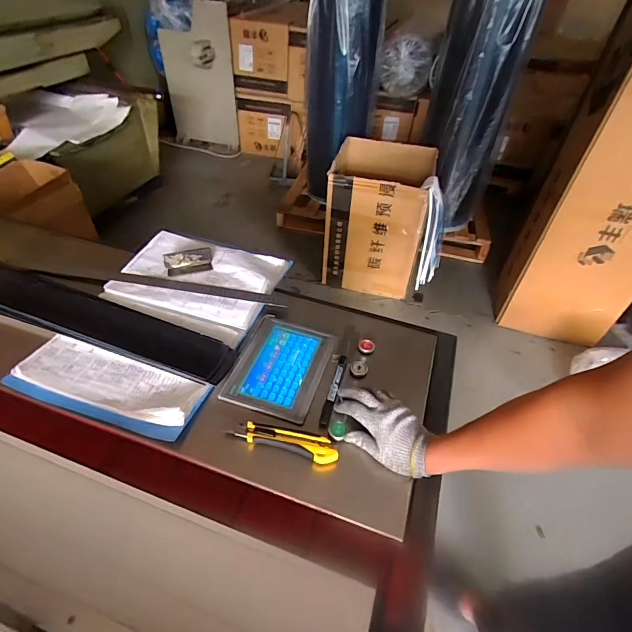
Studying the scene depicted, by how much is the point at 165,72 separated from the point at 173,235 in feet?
6.71

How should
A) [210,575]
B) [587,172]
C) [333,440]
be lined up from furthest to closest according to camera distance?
[587,172], [333,440], [210,575]

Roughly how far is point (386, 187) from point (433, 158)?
1.860 feet

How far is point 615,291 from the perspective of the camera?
1576 millimetres

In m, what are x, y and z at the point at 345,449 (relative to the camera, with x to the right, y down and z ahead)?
(0.044, 0.196, 0.571)

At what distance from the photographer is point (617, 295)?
1579 millimetres

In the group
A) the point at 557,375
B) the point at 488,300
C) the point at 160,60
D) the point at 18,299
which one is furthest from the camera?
the point at 160,60

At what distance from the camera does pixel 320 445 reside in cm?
55.3

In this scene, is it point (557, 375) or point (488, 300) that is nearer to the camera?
point (557, 375)

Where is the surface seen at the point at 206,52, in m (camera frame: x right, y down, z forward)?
(-0.671, -1.621, 2.394)

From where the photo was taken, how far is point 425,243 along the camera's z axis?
70.30 inches

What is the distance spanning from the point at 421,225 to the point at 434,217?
8.7 cm

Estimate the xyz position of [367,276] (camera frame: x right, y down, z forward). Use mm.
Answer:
(255, -193, 1925)

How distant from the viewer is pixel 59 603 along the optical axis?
0.37 m

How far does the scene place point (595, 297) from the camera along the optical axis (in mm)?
1625

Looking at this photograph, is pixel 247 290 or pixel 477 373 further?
pixel 477 373

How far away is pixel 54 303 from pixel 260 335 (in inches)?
15.06

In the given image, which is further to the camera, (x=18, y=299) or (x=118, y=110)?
(x=118, y=110)

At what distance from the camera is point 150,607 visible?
42.2cm

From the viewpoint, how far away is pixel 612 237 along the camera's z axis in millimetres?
1490

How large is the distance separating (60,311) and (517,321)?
1.77 metres

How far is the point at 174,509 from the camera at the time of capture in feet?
1.62

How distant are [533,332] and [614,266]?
0.42 metres
